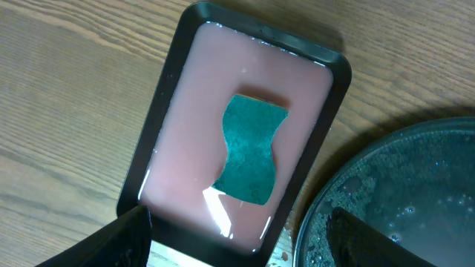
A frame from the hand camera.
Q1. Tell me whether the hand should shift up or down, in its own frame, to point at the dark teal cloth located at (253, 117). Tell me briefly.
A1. Shift down.

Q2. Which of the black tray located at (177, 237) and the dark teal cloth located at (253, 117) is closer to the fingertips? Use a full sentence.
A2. Of the two candidates, the dark teal cloth located at (253, 117) and the black tray located at (177, 237), the one nearest the TCP is the dark teal cloth.

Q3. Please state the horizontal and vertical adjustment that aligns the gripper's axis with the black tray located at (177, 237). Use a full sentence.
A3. It's 0.077 m left and 0.176 m down in the gripper's frame.

